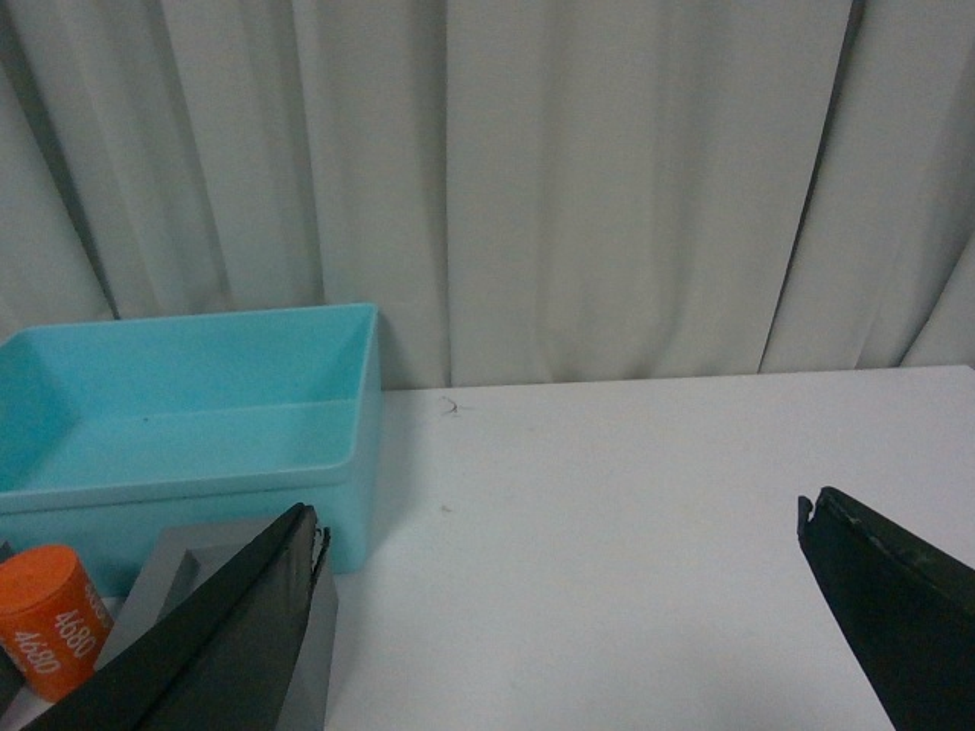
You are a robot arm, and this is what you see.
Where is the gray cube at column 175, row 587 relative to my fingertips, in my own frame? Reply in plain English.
17.4 centimetres left, 18.8 centimetres down and 14.2 centimetres forward.
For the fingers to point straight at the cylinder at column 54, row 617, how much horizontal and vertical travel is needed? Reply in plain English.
Just 23.6 centimetres left and 19.9 centimetres down.
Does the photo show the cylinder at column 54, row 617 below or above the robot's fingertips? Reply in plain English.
The cylinder at column 54, row 617 appears below the robot's fingertips in the photo.
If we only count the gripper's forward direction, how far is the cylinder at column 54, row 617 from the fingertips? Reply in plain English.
Looks like 13.2 centimetres.
